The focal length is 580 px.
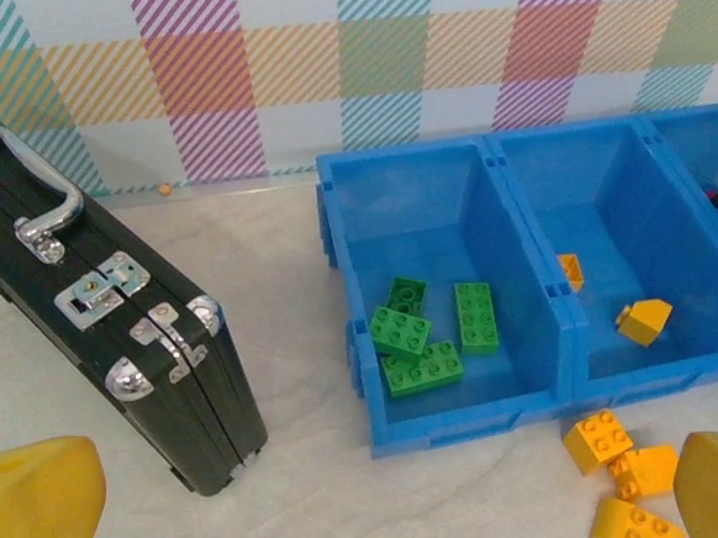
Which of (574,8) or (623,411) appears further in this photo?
(574,8)

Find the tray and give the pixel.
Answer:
(348, 248)

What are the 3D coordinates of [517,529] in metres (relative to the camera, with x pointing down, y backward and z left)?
(0.194, -0.425, -0.118)

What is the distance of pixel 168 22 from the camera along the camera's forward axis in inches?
19.57

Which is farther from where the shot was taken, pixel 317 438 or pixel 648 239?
pixel 648 239

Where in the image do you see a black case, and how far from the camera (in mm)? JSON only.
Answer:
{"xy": [85, 321], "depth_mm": 280}

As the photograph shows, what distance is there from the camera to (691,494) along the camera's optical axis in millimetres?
88

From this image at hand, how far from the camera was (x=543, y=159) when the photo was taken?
534 mm

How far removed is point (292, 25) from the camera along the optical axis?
51.7 centimetres

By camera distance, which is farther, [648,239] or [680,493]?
[648,239]

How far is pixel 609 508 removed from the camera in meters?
0.422

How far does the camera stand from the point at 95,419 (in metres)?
0.477

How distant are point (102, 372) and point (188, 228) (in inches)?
13.29

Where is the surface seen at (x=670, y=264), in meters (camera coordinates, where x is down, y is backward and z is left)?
(-0.004, -0.494, -0.276)

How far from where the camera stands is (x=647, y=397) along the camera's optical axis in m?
0.455

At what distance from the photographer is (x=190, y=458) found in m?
0.358

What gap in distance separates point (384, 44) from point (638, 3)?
0.860 ft

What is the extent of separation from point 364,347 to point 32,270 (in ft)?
0.659

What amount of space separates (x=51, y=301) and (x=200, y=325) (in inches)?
2.95
